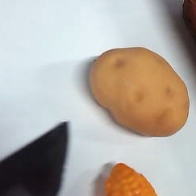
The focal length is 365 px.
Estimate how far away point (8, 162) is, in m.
0.098
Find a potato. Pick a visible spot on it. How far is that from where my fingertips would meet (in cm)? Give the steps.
Where the fingertips would meet: pixel (151, 133), depth: about 13.3 cm
Potato: pixel (139, 90), depth: about 29.1 cm
Ahead = object depth - fingertip depth = 29.1 - 13.3 = 15.8 cm
Right of the fingertips: about -1.0 cm
Down from the fingertips: about -0.2 cm
Straight-line distance = sqrt(ahead^2 + right^2 + down^2) = sqrt(15.8^2 + (-1.0)^2 + (-0.2)^2) = 15.8 cm
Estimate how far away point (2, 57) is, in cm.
32.1
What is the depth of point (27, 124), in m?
0.302
